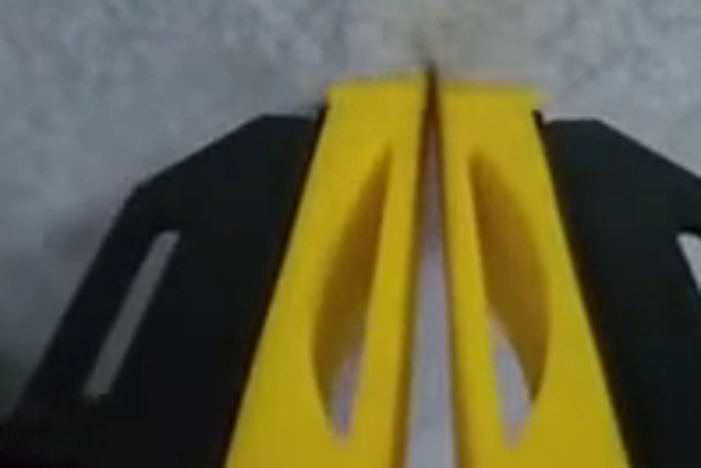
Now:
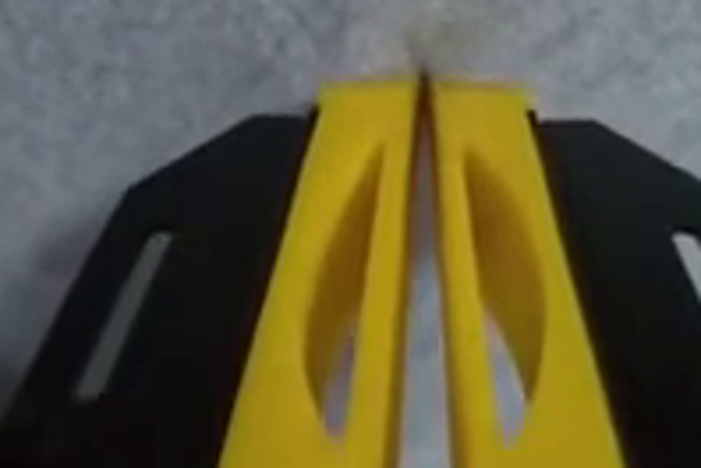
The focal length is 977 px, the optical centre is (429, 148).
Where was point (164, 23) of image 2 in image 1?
[162, 31]
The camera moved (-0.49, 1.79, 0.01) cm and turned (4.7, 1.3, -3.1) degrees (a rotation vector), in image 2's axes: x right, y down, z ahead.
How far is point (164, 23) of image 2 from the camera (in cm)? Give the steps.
Match in image 1: (162, 31)
Lens distortion: too large to triangulate
Depth: about 23.7 cm
